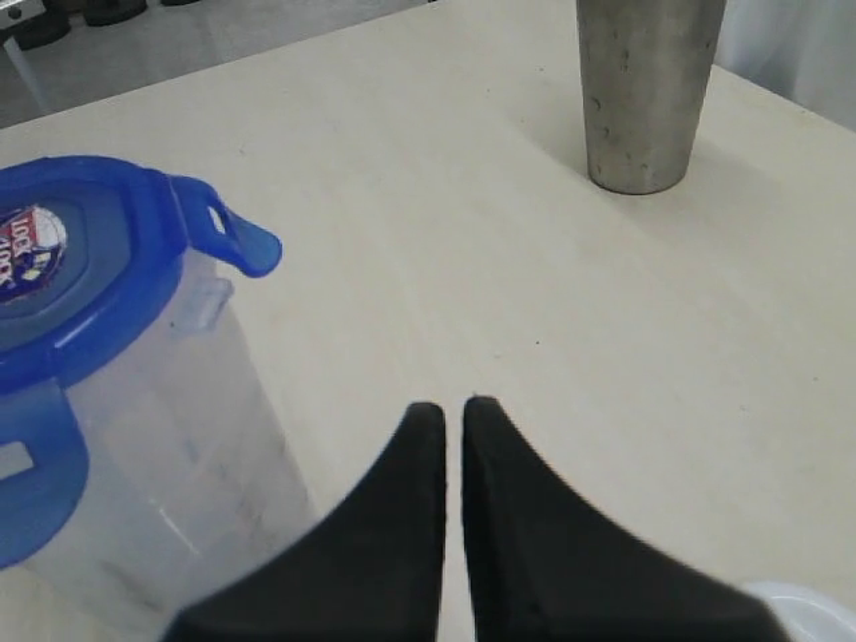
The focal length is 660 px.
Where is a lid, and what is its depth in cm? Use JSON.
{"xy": [82, 289], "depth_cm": 12.9}
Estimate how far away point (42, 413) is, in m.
0.119
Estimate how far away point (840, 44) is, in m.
0.458
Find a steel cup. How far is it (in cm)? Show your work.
Location: (645, 88)
Opposite edges: (583, 97), (704, 97)
Apparent size = 704 - 583 = 121 px
Physical size ≈ 6.9 cm
Distance from the camera = focal length · physical size / apparent size = 660 · 6.9 / 121 = 37.6 cm
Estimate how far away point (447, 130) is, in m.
0.526
